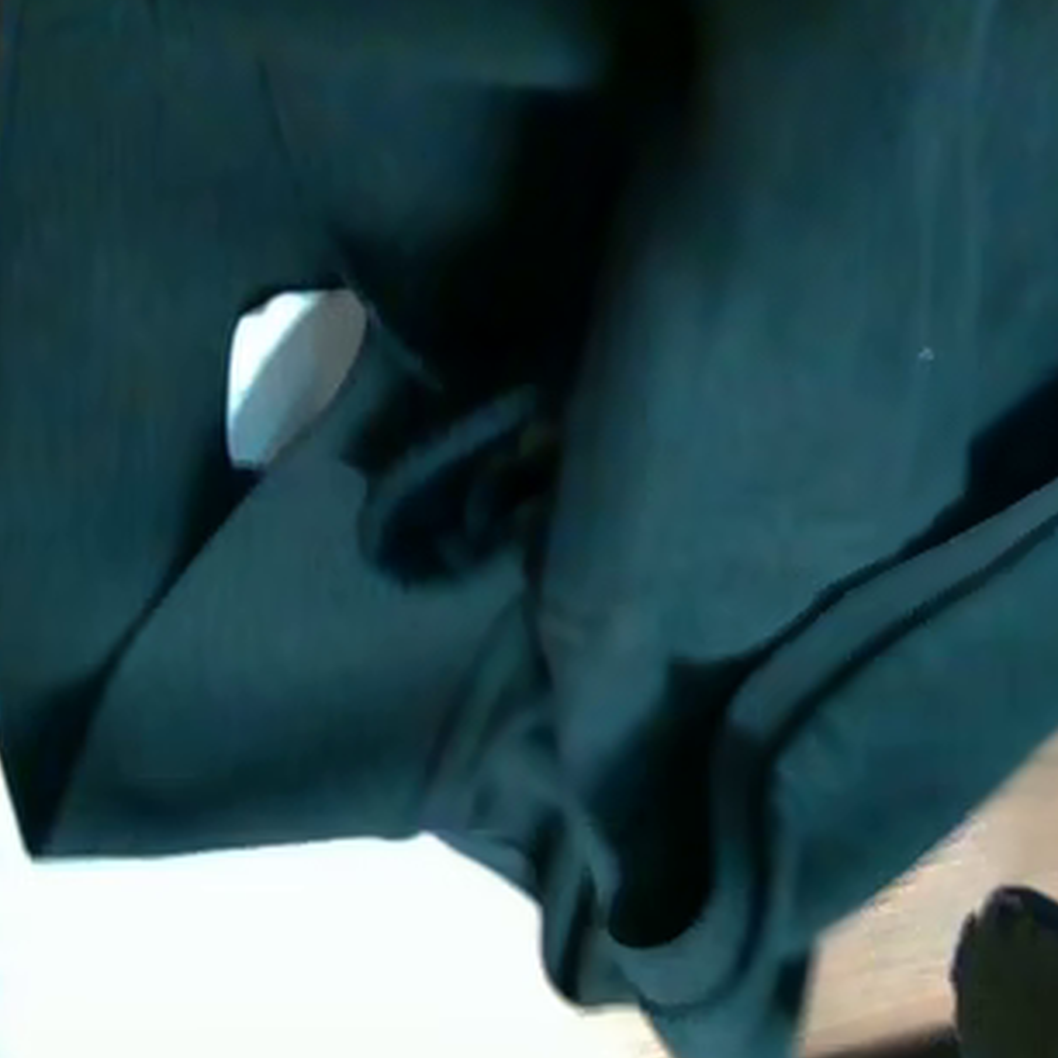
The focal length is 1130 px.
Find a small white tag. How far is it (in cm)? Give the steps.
Location: (292, 371)
Edges: (272, 467), (307, 291)
Size in pixels = √((307 − 272)² + (467 − 291)²) = 179 px
Actual size ≈ 3.0 cm
Depth = focal length × actual size / size in pixels = 1130 × 3.0 / 179 = 18.9 cm
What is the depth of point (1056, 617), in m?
0.250
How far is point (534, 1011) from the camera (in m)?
0.288
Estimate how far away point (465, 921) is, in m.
0.263
